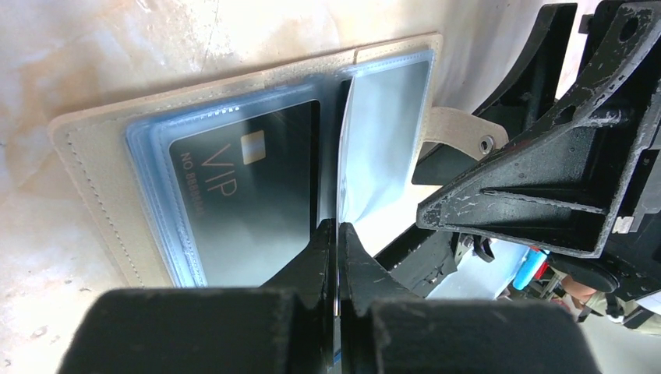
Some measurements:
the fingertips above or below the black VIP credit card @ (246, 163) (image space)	below
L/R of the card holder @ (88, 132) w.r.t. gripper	left
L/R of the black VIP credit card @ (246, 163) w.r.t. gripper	left
